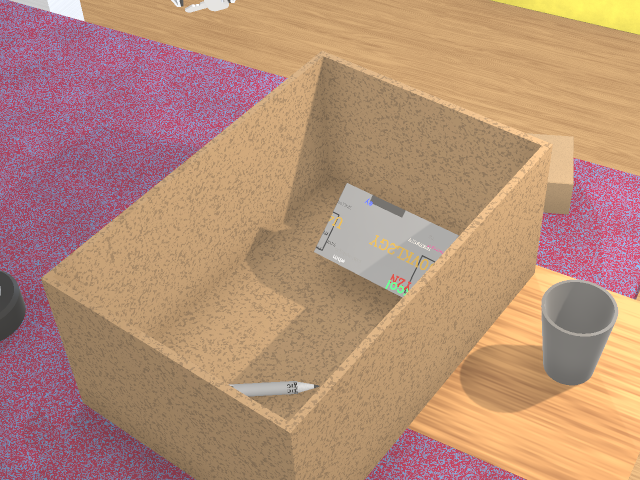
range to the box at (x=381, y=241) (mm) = 1017
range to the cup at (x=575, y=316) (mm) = 985
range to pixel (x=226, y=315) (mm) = 1056
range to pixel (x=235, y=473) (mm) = 864
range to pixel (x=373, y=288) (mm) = 1072
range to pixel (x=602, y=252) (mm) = 1097
